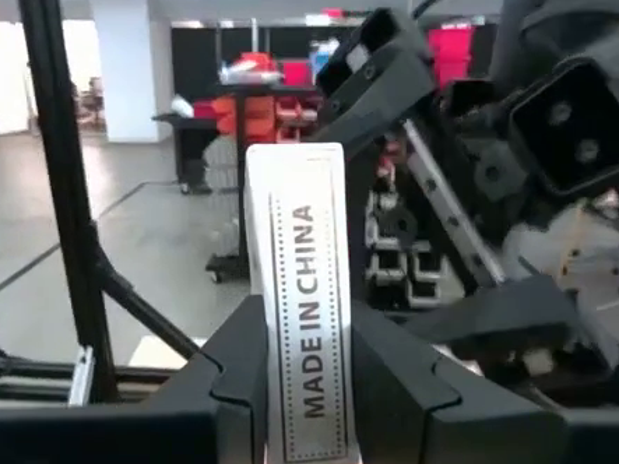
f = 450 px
(1) the depth at the spot at x=288, y=207? (Unit: cm)
Solution: 8.6 cm.
(2) Between the spot at x=13, y=53 and the spot at x=517, y=283, which is nearer the lens?
Solution: The spot at x=517, y=283.
(3) How far is the spot at x=183, y=354 from the spot at x=288, y=207? (Unit: cm)
Solution: 59.3 cm.
(4) Can you estimate how far the spot at x=513, y=162 is from the spot at x=302, y=442? (Unit: cm)
Solution: 16.2 cm.
(5) The spot at x=302, y=442 — depth? (Unit: cm)
Solution: 8.8 cm.
(6) Say how far the spot at x=13, y=53 is from the spot at x=517, y=283. (Unit: cm)
Solution: 661.1 cm.
(7) From this vantage point, how far off is the spot at x=513, y=162? (Unit: cm)
Solution: 20.3 cm.
